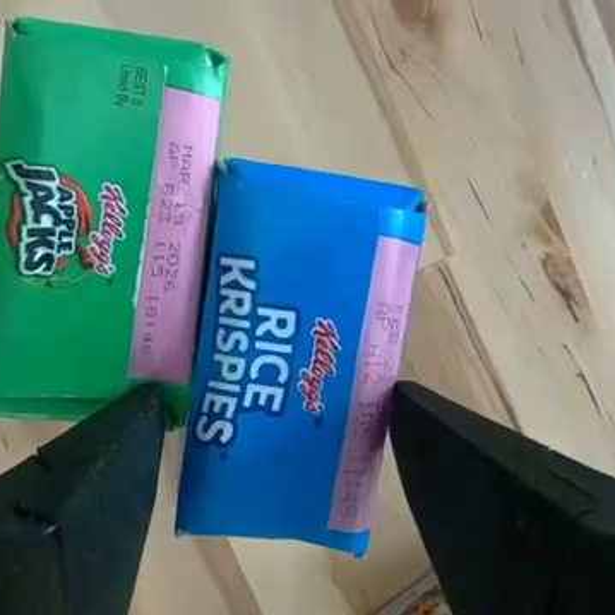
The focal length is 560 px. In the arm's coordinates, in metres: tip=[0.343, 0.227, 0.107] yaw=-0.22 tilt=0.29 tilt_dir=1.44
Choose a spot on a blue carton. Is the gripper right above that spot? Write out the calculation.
Blue carton: pixel (297, 345)
Going straight down, the gripper lands at: (283, 404)
Error right in the image: about 0.001 m
Error up in the image: about 0.013 m
Image right, in the arm's axes = (cos(yaw), sin(yaw)) = (cos(-0.22), sin(-0.22)) = (0.976, -0.218)
Image up, in the arm's axes = (-sin(yaw), cos(yaw)) = (0.218, 0.976)
Move = error right * image right + error up * image up = 0.001 * (0.976, -0.218) + 0.013 * (0.218, 0.976) = (0.004, 0.012) m
New position = tip + move = (0.343, 0.227) + (0.004, 0.012) = (0.347, 0.239) m
Length of the move = sqrt(0.004^2 + 0.012^2) = 0.013 m
Lined up (within 0.02 m)? 0.013 < 0.02, so yes
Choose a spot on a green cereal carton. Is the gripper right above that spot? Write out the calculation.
Green cereal carton: pixel (101, 257)
Going straight down, the gripper lands at: (283, 404)
Error right in the image: about -0.034 m
Error up in the image: about 0.027 m
Image right, in the arm's axes = (cos(yaw), sin(yaw)) = (cos(-0.22), sin(-0.22)) = (0.976, -0.218)
Image up, in the arm's axes = (-sin(yaw), cos(yaw)) = (0.218, 0.976)
Move = error right * image right + error up * image up = -0.034 * (0.976, -0.218) + 0.027 * (0.218, 0.976) = (-0.027, 0.034) m
New position = tip + move = (0.343, 0.227) + (-0.027, 0.034) = (0.316, 0.261) m
Length of the move = sqrt((-0.027)^2 + 0.034^2) = 0.043 m
Lined up (within 0.02 m)? 0.043 >= 0.02, so no
